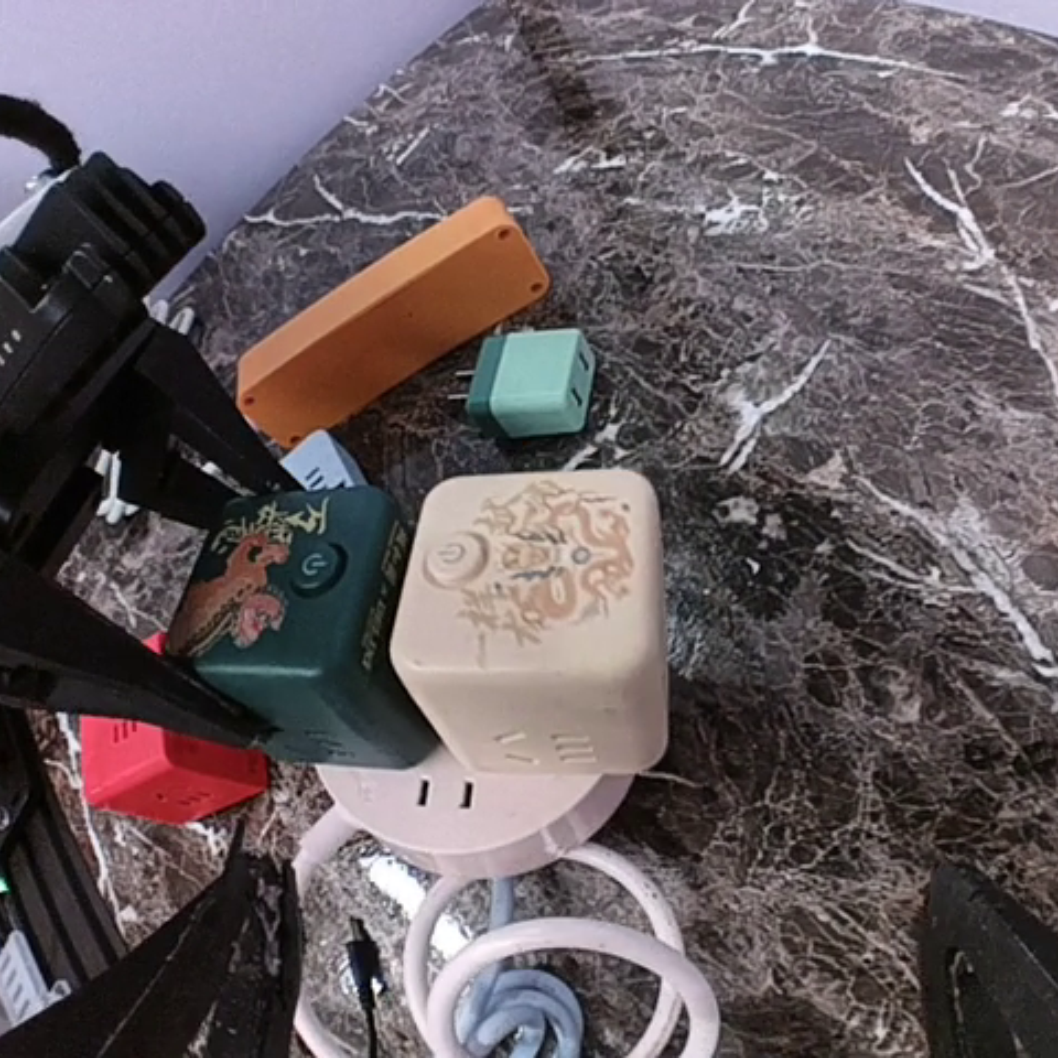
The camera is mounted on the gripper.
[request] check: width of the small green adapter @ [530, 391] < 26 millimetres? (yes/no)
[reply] no
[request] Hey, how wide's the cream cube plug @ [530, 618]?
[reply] 57 millimetres
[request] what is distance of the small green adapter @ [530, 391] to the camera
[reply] 294 millimetres
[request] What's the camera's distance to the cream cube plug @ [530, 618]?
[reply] 151 millimetres
